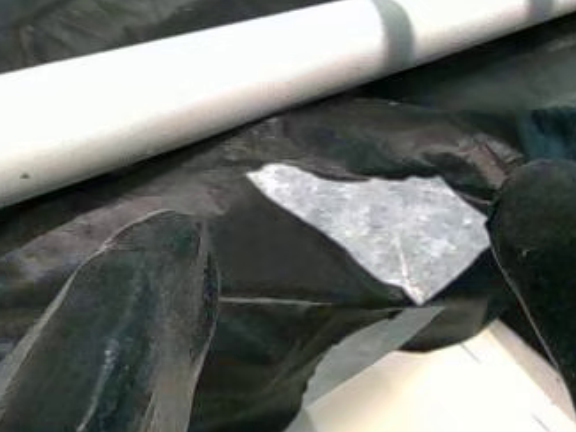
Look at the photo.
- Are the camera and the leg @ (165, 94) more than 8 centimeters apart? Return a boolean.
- True
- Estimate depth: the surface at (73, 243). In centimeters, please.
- 18.3 centimeters.
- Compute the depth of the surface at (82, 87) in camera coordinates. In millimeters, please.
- 190 millimeters.
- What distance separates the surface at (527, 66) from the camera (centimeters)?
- 27.3 centimeters.
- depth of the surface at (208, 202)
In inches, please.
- 8.0 inches.
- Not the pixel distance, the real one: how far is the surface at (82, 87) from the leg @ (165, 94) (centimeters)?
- 2.3 centimeters.
